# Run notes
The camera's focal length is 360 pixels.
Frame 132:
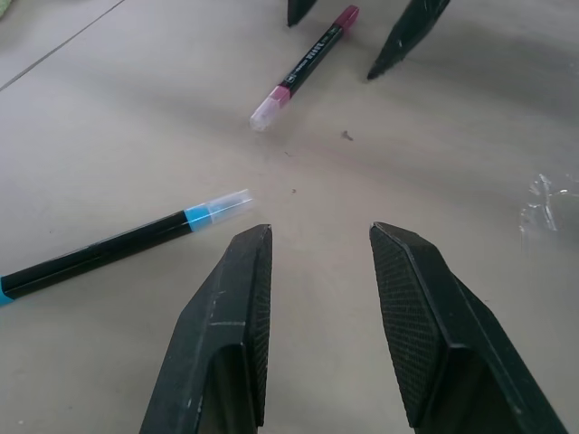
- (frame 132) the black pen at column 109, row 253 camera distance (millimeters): 158
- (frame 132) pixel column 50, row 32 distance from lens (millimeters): 245
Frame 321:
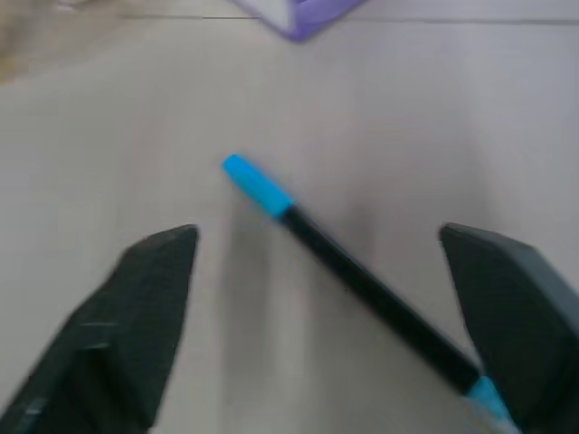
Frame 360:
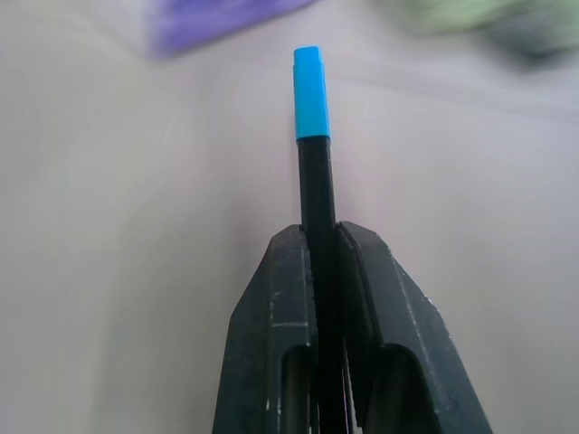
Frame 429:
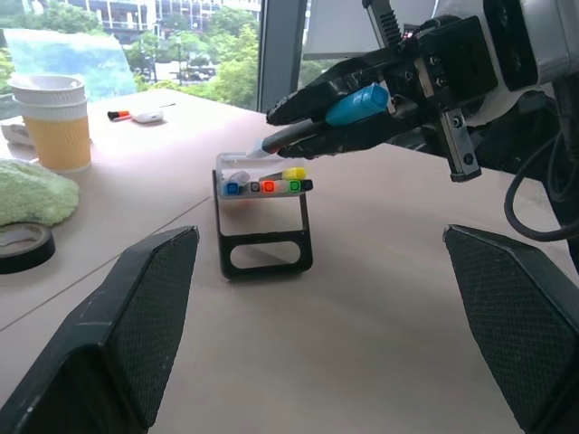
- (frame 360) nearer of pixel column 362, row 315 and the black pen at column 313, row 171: pixel column 362, row 315
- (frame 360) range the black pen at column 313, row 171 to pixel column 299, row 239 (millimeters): 21
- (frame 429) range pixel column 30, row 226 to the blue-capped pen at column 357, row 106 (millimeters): 282
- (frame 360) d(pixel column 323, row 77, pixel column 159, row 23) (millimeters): 106
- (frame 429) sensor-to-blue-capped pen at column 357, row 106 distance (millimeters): 180
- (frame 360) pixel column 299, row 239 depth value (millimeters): 82
